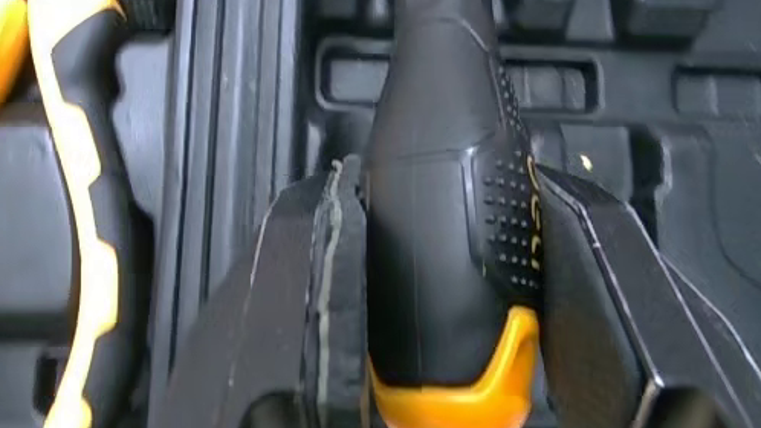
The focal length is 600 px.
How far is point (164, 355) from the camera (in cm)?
11.3
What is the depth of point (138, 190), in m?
0.122
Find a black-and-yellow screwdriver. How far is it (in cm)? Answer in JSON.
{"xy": [442, 165], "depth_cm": 8.2}
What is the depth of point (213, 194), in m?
0.118
